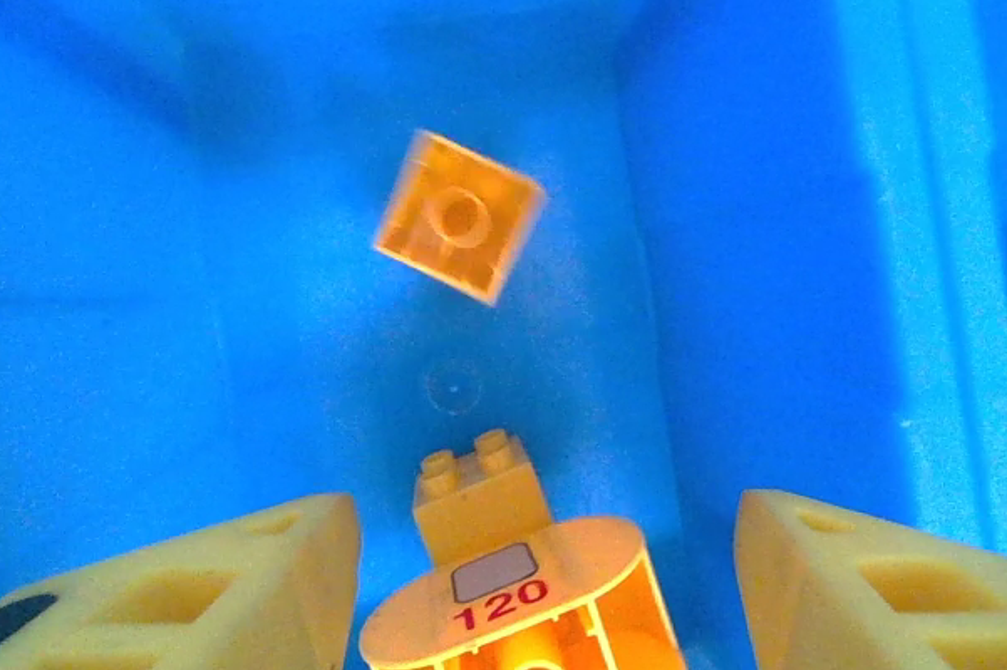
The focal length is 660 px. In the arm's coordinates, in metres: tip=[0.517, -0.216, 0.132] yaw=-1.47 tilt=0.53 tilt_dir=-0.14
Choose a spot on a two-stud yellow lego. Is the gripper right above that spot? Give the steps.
Two-stud yellow lego: pixel (478, 491)
Where the gripper would land: (501, 432)
Offset right in the image ≈ -0.006 m
Offset up in the image ≈ -0.012 m
Image right, in the arm's axes = (cos(yaw), sin(yaw)) = (cos(-1.47), sin(-1.47)) = (0.101, -0.995)
Image up, in the arm's axes = (-sin(yaw), cos(yaw)) = (0.995, 0.101)
Move = offset right * image right + offset up * image up = -0.006 * (0.101, -0.995) + (-0.012) * (0.995, 0.101) = (-0.013, 0.005) m
New position = tip + move = (0.517, -0.216) + (-0.013, 0.005) = (0.504, -0.211) m
Length of the move = sqrt((-0.013)^2 + 0.005^2) = 0.014 m
Lined up (within 0.02 m)? 0.014 < 0.02, so yes
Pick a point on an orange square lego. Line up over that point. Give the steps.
Orange square lego: pixel (456, 215)
Where the gripper would land: (501, 432)
Offset right in the image ≈ -0.012 m
Offset up in the image ≈ 0.058 m
Image right, in the arm's axes = (cos(yaw), sin(yaw)) = (cos(-1.47), sin(-1.47)) = (0.101, -0.995)
Image up, in the arm's axes = (-sin(yaw), cos(yaw)) = (0.995, 0.101)
Move = offset right * image right + offset up * image up = -0.012 * (0.101, -0.995) + 0.058 * (0.995, 0.101) = (0.056, 0.018) m
New position = tip + move = (0.517, -0.216) + (0.056, 0.018) = (0.573, -0.198) m
Length of the move = sqrt(0.056^2 + 0.018^2) = 0.059 m
Lined up to begin with (within 0.02 m)? 0.059 >= 0.02, so no
